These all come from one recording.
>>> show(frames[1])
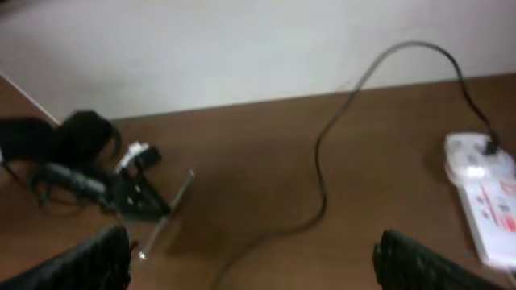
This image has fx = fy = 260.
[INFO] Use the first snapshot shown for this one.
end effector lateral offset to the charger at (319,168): 11.8 centimeters to the right
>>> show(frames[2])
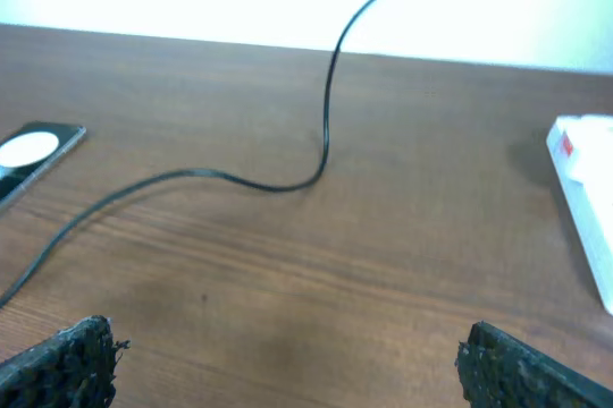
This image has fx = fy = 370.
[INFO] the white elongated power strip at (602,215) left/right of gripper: right
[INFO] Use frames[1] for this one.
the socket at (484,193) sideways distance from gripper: 30.8 centimeters to the right
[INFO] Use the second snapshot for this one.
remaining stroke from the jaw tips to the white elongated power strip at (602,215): 15.4 centimeters
